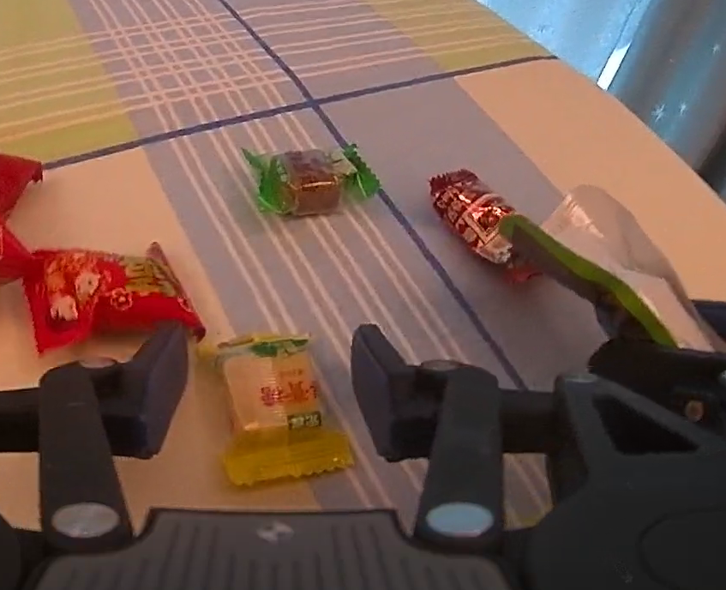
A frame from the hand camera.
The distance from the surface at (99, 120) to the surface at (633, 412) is 20.7 cm.
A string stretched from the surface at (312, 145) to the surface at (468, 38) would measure 14.0 cm.
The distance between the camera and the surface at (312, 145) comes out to 23.9 cm.
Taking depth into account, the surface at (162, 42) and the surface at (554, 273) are 19.6 cm apart.
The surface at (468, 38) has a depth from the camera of 32.3 cm.
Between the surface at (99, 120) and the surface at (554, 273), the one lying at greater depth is the surface at (99, 120).
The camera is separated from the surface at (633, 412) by 9.0 cm.
